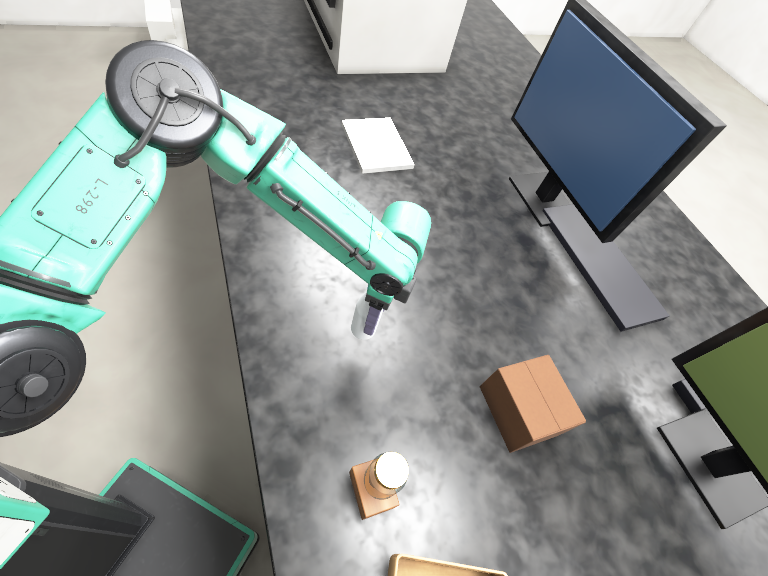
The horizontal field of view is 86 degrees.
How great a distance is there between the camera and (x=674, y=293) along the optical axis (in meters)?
1.123

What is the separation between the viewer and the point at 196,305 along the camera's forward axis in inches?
69.24

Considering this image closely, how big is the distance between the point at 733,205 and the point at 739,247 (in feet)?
1.425

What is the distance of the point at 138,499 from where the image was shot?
1.148 m

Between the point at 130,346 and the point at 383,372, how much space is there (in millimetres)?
1255

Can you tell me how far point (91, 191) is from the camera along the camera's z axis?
326mm

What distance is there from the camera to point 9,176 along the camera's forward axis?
6.406 ft

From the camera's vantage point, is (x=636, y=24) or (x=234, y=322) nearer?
(x=234, y=322)

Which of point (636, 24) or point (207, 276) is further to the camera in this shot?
point (636, 24)

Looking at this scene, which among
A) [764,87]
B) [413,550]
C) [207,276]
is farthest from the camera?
[764,87]

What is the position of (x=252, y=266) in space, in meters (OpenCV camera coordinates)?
(-0.299, -0.049, 0.936)

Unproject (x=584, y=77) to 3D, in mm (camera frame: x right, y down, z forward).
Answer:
(479, -503, 983)

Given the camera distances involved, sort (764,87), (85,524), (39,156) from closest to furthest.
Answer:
1. (85,524)
2. (39,156)
3. (764,87)

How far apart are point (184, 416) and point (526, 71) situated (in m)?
1.885

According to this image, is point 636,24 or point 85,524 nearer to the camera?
point 85,524

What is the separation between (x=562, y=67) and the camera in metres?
1.039

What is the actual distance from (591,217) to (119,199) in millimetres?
1024

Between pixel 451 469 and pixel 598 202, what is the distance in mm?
720

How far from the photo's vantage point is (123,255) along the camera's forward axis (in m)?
1.829

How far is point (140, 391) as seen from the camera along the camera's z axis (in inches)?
60.30

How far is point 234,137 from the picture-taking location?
38.6 cm

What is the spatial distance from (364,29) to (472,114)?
44.7cm

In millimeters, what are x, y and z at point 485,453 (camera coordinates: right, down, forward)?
(196, 320, 796)
